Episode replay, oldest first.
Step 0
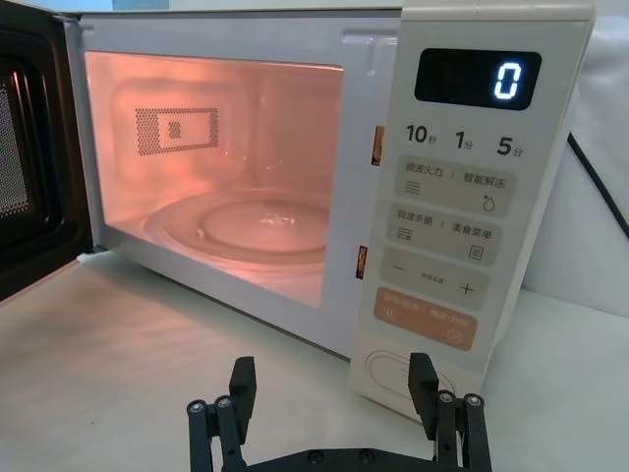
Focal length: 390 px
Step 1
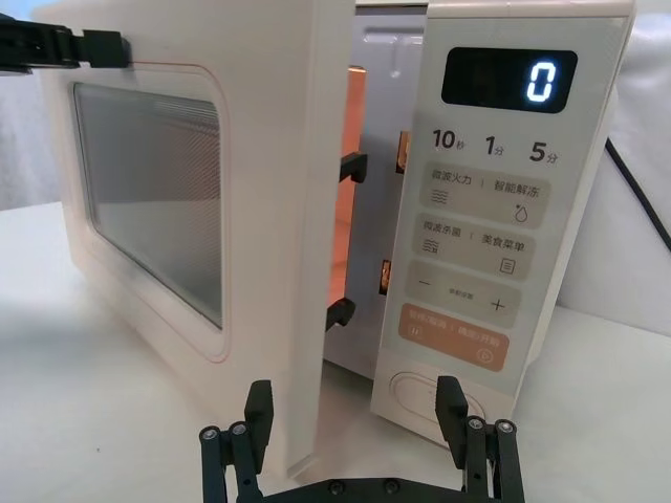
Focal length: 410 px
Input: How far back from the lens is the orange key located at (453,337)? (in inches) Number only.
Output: 9.0
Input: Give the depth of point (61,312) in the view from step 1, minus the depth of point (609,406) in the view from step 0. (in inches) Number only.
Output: 3.1
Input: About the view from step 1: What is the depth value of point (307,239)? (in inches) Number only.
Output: 6.5
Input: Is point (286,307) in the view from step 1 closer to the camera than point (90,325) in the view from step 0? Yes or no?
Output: yes
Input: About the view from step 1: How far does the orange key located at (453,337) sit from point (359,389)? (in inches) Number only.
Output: 4.5
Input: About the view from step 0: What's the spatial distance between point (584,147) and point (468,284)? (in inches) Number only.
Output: 12.6
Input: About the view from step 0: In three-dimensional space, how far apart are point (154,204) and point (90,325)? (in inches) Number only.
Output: 7.8
